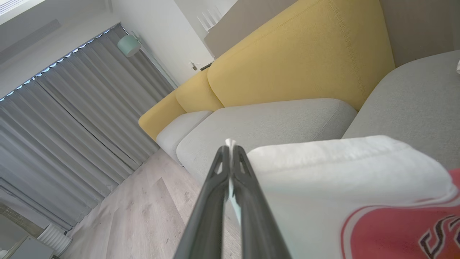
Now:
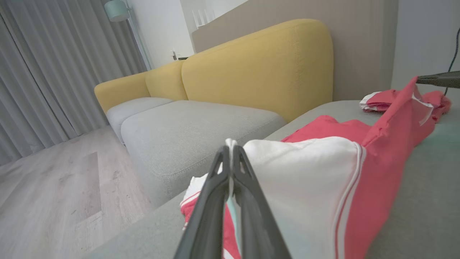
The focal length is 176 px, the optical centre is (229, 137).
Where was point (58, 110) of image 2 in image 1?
[117, 150]
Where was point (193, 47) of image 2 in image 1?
[210, 52]
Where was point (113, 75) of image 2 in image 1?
[147, 104]
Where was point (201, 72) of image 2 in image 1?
[230, 77]
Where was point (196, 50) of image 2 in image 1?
[214, 54]
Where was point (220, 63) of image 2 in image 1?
[248, 62]
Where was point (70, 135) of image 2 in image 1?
[133, 167]
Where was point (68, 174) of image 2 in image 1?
[148, 205]
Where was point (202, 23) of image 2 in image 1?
[211, 24]
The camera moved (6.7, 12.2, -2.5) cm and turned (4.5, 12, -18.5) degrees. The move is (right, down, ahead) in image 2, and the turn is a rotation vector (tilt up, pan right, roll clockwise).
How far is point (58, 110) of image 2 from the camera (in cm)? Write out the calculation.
Same point in image 1: (117, 150)
Lens distortion: too large to triangulate
Estimated depth ≈ 257.4 cm
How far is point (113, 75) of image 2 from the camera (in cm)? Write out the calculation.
Same point in image 1: (147, 104)
Lens distortion: small
Without the rotation = (147, 104) rotated by (-4.5, -12, 18.5) degrees = (114, 82)
Disparity in y = 82 - 75 = 7 px, too small to triangulate
Estimated depth ≈ 291.8 cm
